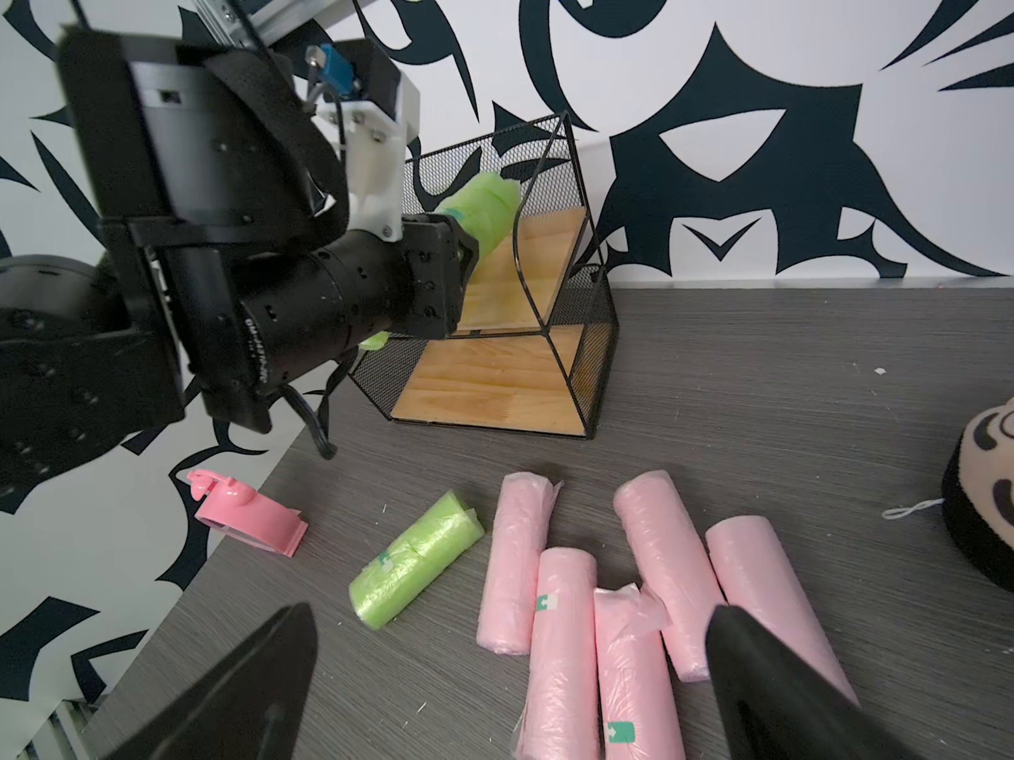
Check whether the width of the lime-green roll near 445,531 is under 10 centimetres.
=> Yes
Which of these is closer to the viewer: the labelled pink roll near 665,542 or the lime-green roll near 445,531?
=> labelled pink roll
